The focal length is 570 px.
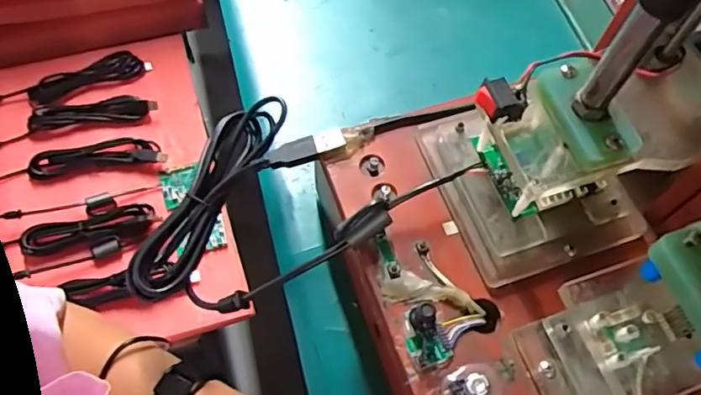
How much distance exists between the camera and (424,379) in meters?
0.301

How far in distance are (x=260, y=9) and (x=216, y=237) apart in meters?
0.283

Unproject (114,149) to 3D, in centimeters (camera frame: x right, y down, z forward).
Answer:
(-29.6, -6.1, 71.6)

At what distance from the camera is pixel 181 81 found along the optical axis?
31.59 inches

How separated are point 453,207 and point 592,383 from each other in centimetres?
11.9

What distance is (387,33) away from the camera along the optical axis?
0.518 metres

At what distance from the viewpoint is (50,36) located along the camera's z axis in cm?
79.4

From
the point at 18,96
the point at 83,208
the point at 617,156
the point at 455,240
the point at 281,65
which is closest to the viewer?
the point at 617,156

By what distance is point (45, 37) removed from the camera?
0.793m

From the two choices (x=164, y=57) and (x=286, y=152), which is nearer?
(x=286, y=152)

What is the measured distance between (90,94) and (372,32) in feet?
1.464

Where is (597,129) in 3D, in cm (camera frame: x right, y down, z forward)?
(12.6, -3.5, 29.2)

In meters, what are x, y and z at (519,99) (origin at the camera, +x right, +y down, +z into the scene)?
(0.090, -0.052, 0.303)

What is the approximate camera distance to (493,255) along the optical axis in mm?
323

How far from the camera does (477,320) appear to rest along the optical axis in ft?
1.038

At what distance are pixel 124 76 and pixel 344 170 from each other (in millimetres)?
541

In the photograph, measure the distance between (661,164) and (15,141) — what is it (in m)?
0.738

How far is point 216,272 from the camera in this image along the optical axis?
2.234ft

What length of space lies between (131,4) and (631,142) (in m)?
0.723

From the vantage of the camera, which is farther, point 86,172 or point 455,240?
point 86,172

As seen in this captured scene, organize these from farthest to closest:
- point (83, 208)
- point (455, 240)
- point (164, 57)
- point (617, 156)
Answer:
point (164, 57), point (83, 208), point (455, 240), point (617, 156)

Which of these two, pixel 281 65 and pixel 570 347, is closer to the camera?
pixel 570 347

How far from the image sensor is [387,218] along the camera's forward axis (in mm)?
324
